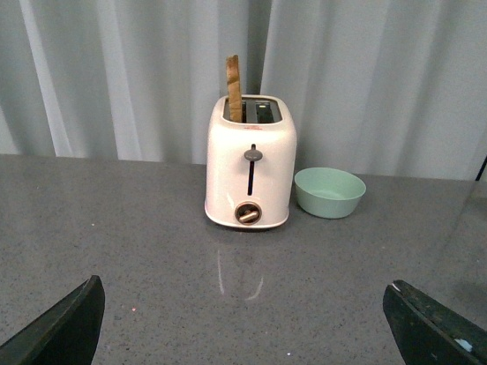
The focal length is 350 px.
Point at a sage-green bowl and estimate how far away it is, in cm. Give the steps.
Pixel: (326, 202)
Edges: (296, 193), (364, 193)
Apparent size = 364 − 296 = 68 px
Real size ≈ 11.3 cm
Depth = focal length × real size / apparent size = 350 × 11.3 / 68 = 58.2 cm
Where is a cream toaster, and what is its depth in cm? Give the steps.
Pixel: (250, 162)
Edges: (207, 159), (294, 163)
Apparent size = √((294 − 207)² + (163 − 159)²) = 87 px
Real size ≈ 12.3 cm
Depth = focal length × real size / apparent size = 350 × 12.3 / 87 = 49.5 cm
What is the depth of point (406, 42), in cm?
61.4
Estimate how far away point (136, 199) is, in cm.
64.9
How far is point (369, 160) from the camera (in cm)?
74.0
